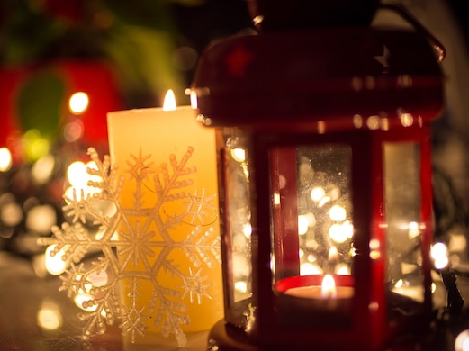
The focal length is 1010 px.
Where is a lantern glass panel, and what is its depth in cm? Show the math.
Pixel: (311, 234)
Opposite edges: (310, 146), (315, 326)
Apparent size = √((315 − 310)² + (326 − 146)²) = 180 px
Real size ≈ 9.5 cm
Distance from the camera = focal length × real size ÷ apparent size = 1010 × 9.5 ÷ 180 = 53.3 cm
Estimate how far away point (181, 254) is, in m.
0.560
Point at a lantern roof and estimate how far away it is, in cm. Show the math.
Pixel: (320, 80)
Opposite edges: (194, 84), (441, 76)
Apparent size = √((441 − 194)² + (84 − 76)²) = 247 px
Real size ≈ 11.3 cm
Distance from the camera = focal length × real size ÷ apparent size = 1010 × 11.3 ÷ 247 = 46.2 cm
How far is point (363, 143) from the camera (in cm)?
46.6
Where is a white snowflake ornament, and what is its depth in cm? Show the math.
Pixel: (140, 247)
Opposite edges: (131, 157), (149, 329)
Apparent size = √((149 − 131)² + (329 − 157)²) = 173 px
Real size ≈ 9.6 cm
Distance from the camera = focal length × real size ÷ apparent size = 1010 × 9.6 ÷ 173 = 56.0 cm
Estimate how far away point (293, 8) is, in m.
0.481
